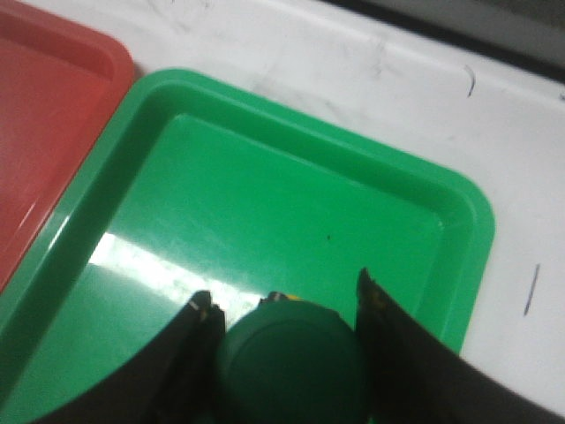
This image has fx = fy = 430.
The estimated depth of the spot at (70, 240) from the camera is 0.279 m.
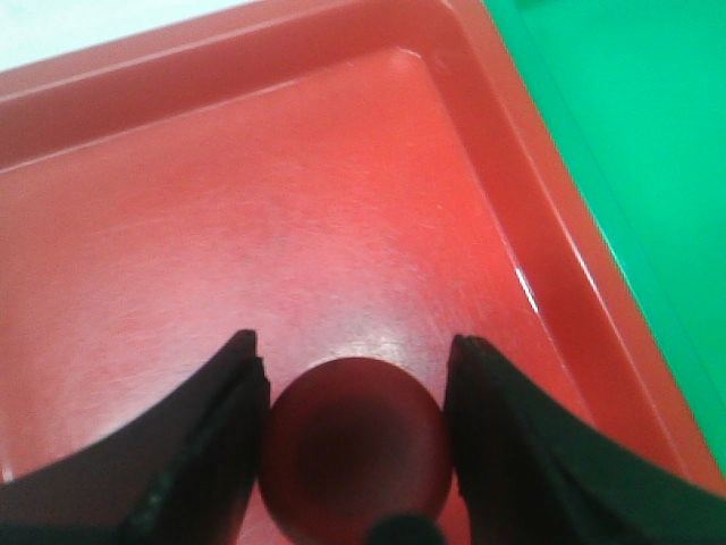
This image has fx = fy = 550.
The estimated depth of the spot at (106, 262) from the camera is 0.224 m.
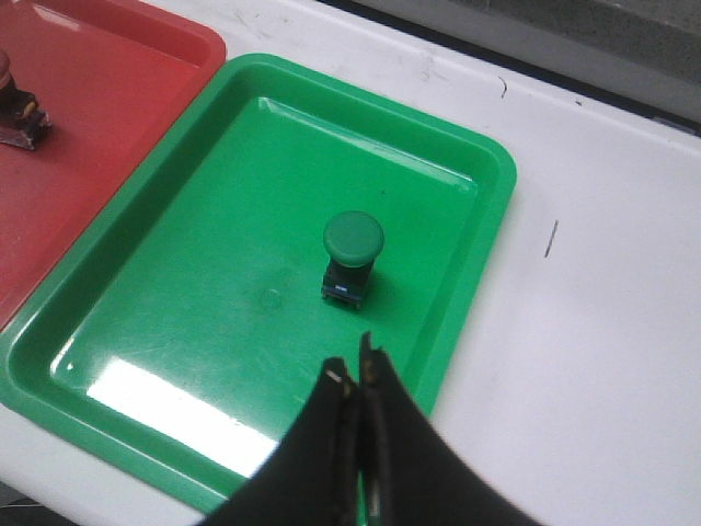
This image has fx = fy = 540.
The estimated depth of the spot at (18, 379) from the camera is 0.325 m.
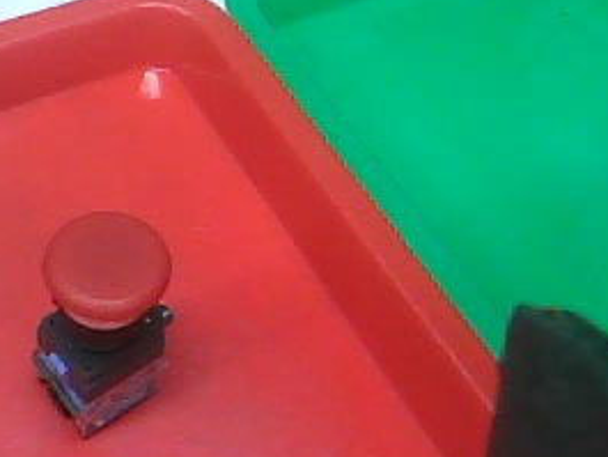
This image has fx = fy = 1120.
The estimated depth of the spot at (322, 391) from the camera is 0.404 m.
